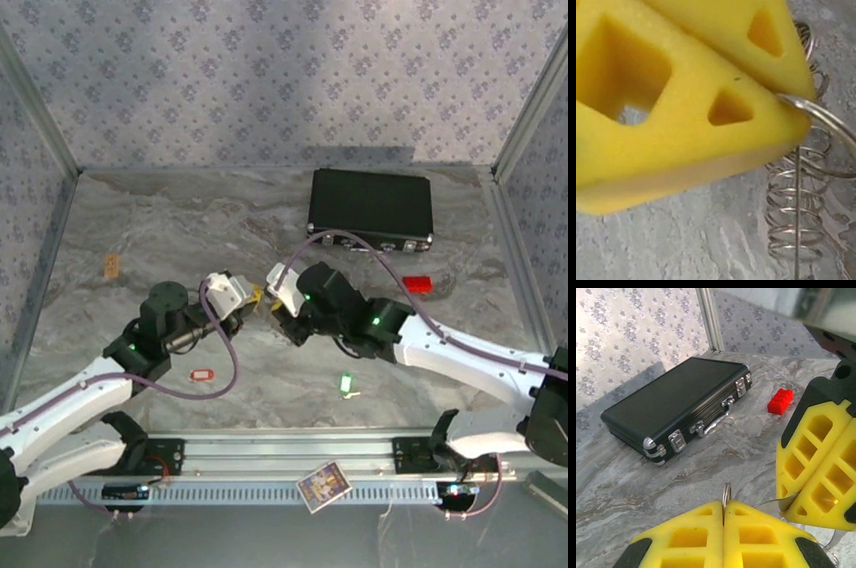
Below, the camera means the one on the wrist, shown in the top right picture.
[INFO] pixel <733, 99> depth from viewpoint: 2.6 inches
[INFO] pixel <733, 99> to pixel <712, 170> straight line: 0.4 inches
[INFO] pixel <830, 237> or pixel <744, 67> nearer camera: pixel <744, 67>
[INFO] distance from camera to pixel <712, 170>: 2.7 inches
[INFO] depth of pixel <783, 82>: 2.7 inches
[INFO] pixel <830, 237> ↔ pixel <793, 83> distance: 9.3 inches
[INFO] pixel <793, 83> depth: 2.7 inches
